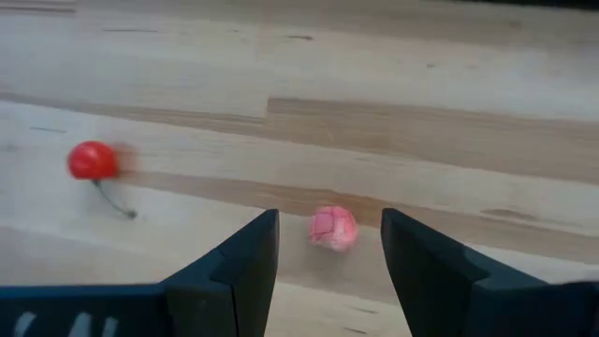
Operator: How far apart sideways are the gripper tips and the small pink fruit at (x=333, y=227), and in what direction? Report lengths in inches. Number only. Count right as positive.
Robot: +0.2
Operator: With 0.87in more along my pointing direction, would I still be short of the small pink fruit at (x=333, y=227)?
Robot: yes
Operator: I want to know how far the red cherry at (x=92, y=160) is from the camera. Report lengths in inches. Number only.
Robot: 7.6
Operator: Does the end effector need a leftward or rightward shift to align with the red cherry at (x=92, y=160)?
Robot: left
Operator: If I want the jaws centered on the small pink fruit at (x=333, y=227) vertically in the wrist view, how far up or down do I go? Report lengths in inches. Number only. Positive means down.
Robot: +1.3
